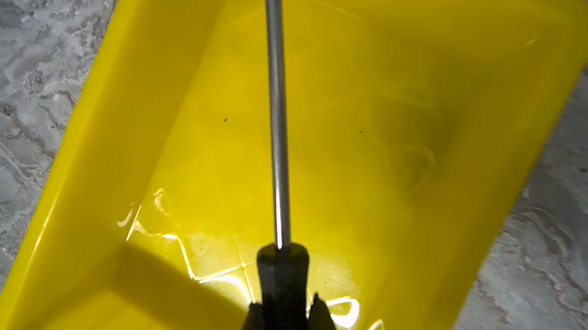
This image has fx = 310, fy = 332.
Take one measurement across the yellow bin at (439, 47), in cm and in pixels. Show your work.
True size ≈ 18.7 cm
Opposite edges: (74, 112), (477, 270)
Size in the image = √((477 - 74)² + (270 - 112)²) = 433 px
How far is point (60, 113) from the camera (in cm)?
23.4
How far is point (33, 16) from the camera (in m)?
0.241
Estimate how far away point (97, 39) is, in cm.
23.1
